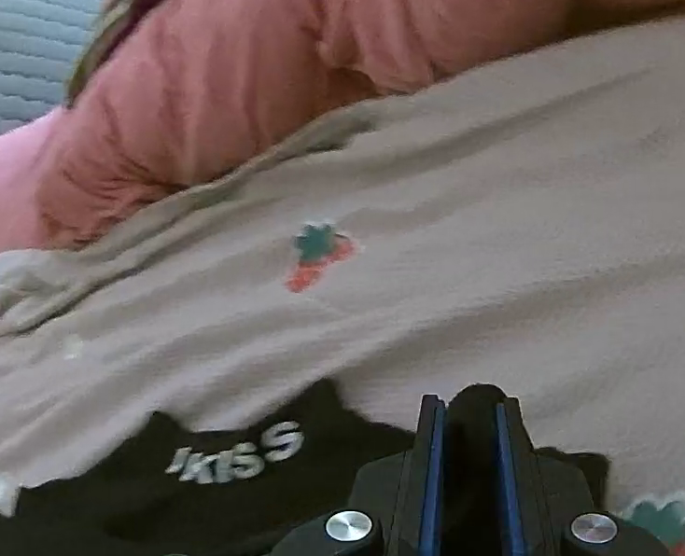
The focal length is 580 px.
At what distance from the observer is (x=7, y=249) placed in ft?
2.37

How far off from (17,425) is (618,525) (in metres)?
0.57

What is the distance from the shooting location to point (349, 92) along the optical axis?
1.489 feet

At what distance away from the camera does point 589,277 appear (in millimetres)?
242

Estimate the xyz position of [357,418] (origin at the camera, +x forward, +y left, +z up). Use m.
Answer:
(0.263, -0.006, -0.065)

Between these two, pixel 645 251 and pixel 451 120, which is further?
pixel 451 120

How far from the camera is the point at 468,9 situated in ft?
1.10

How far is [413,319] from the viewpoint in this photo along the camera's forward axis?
0.28 metres

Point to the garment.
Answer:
(175, 518)

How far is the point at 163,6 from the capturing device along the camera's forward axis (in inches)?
20.65

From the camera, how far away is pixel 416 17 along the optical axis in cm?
35.8

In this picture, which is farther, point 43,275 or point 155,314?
point 43,275

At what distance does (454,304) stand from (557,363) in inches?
2.56

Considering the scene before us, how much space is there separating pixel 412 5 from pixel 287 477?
11.86 inches

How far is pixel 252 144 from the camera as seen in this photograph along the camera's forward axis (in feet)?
1.61

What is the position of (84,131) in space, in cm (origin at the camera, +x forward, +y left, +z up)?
(52.9, 26.9, 14.4)

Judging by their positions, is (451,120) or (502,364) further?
(451,120)

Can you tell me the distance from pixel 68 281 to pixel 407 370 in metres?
0.51
